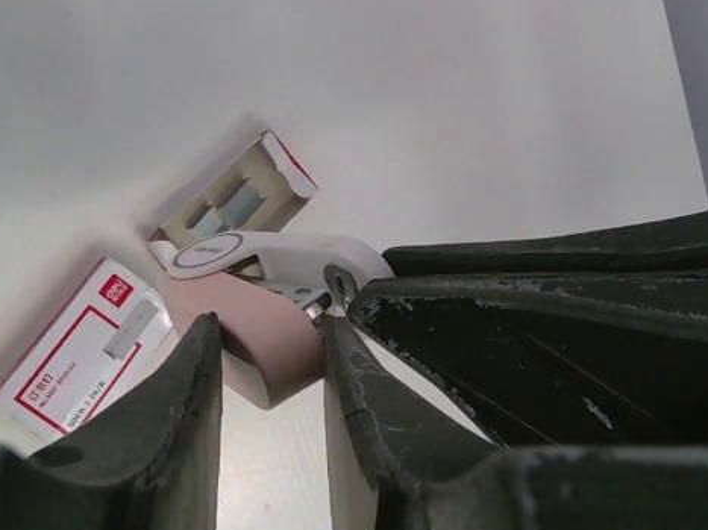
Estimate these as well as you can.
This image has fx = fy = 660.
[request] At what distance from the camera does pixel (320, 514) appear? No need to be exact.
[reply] approximately 32 centimetres
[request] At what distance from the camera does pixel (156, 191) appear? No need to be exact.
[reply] approximately 27 centimetres
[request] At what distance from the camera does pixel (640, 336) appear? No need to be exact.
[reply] approximately 13 centimetres
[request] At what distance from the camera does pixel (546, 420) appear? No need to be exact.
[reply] approximately 15 centimetres
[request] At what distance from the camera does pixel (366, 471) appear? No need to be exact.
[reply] approximately 7 centimetres
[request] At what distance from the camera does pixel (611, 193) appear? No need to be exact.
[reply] approximately 49 centimetres
